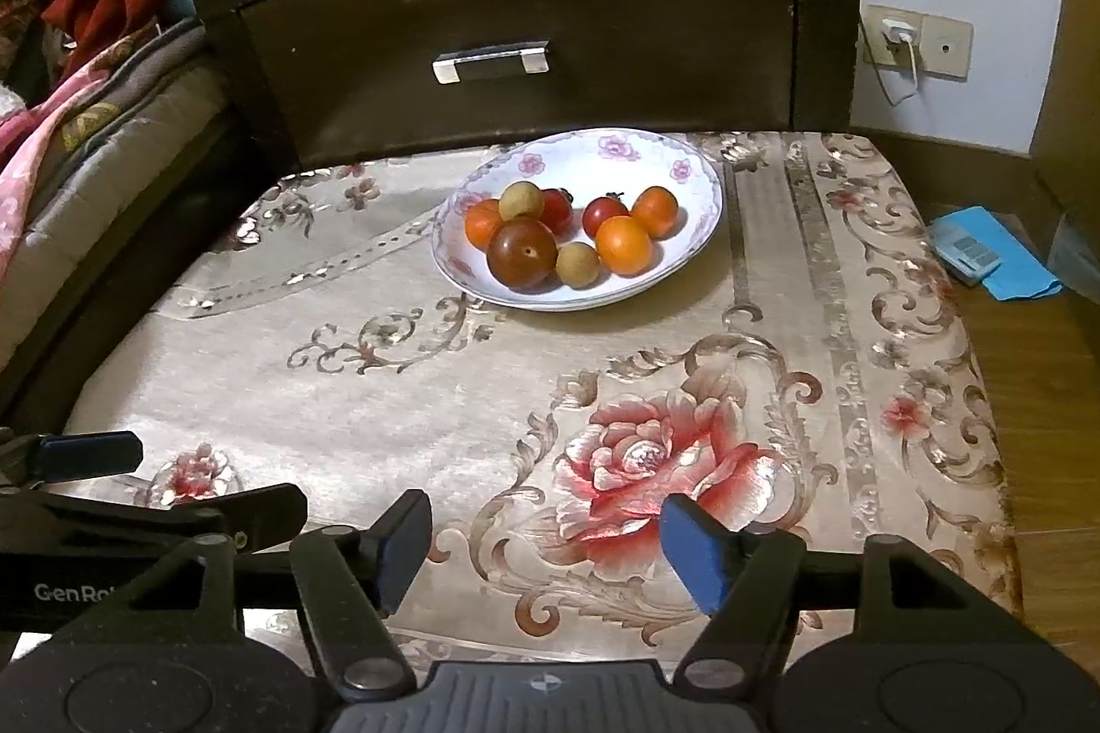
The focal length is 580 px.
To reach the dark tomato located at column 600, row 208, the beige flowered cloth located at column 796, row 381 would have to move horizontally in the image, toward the left.
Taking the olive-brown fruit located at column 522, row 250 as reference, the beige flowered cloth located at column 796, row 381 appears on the right side in the photo.
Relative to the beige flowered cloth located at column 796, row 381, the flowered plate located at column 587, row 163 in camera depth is farther.
